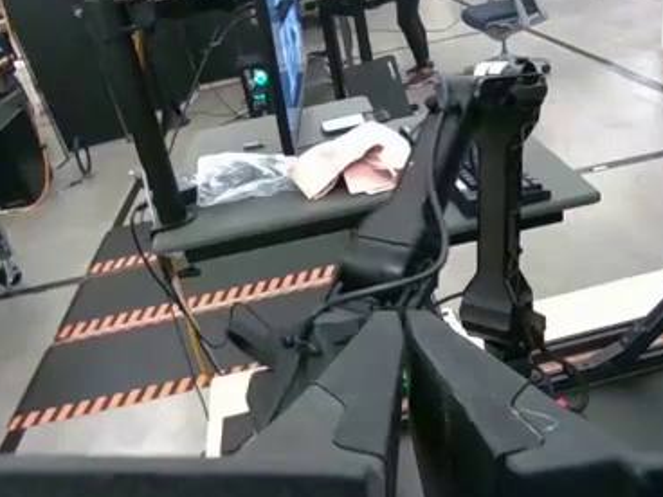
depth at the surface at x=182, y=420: 2.03 metres
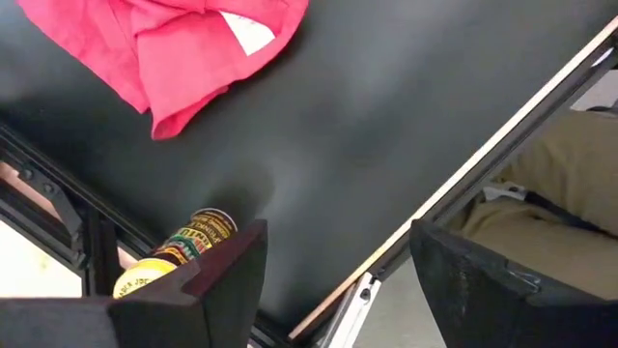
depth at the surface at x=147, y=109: 0.27 metres
